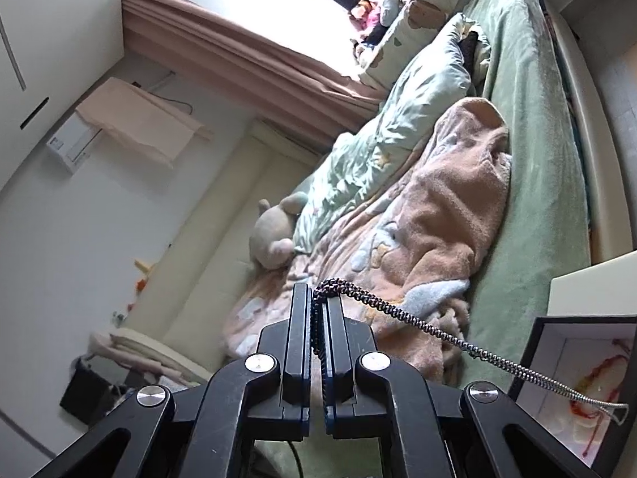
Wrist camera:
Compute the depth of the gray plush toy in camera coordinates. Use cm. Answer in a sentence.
From the viewpoint of this photo, the gray plush toy is 162.3 centimetres away.
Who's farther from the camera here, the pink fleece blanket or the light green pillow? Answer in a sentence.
In this photo, of the pink fleece blanket and the light green pillow, the more distant one is the light green pillow.
